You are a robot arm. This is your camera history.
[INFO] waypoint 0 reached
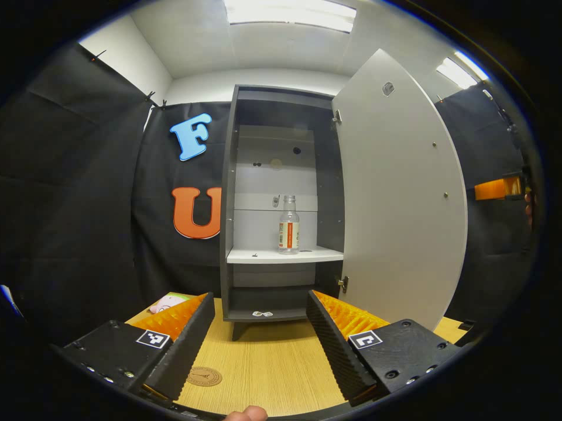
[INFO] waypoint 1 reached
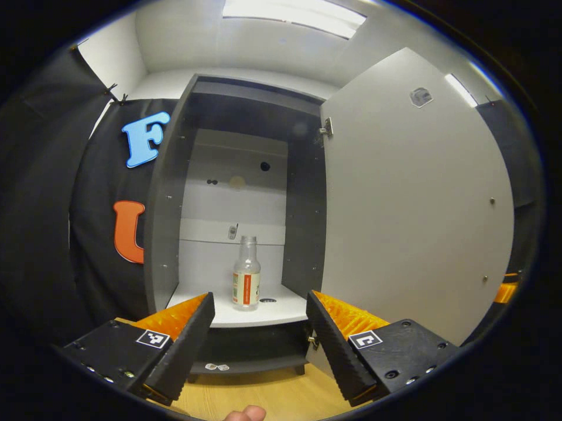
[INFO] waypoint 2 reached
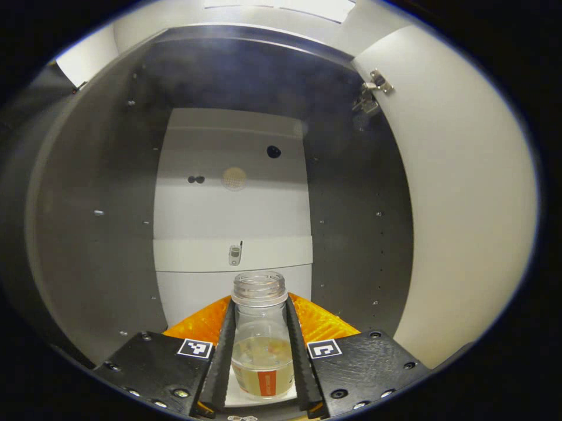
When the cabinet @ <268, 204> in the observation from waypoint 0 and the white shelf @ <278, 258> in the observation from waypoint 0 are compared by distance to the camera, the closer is the white shelf.
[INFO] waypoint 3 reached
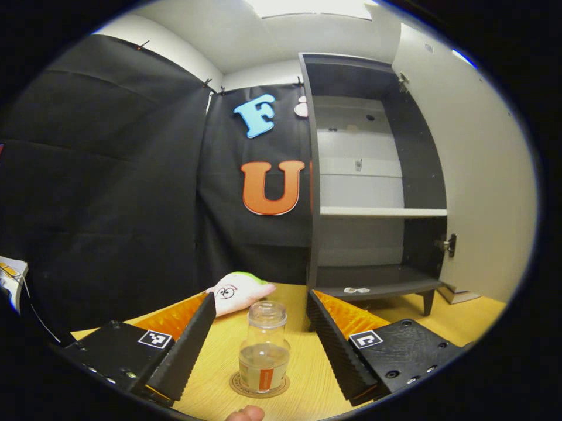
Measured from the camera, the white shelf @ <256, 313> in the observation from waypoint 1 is 0.354 metres away.
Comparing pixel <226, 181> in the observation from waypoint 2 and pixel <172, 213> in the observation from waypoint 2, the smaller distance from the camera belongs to pixel <172, 213> in the observation from waypoint 2.
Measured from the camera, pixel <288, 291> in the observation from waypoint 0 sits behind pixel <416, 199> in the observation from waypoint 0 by 0.358 metres.
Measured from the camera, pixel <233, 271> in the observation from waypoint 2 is 0.355 metres away.
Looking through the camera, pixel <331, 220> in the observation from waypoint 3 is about 0.591 metres away.
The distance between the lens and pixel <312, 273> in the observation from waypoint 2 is 0.416 metres.
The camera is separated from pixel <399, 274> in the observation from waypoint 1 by 0.215 metres.
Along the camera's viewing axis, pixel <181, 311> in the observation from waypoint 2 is 0.301 metres out.
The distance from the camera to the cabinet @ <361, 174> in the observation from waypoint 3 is 0.622 metres.
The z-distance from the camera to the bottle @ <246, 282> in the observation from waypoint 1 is 0.369 metres.
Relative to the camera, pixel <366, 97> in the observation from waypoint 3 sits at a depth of 0.627 metres.
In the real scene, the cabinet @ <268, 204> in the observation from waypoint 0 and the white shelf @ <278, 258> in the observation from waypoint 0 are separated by 0.333 metres, point to point.
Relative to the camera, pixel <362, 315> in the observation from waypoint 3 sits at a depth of 0.095 metres.
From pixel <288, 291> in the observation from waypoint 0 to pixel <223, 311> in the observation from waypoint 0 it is 0.284 metres.
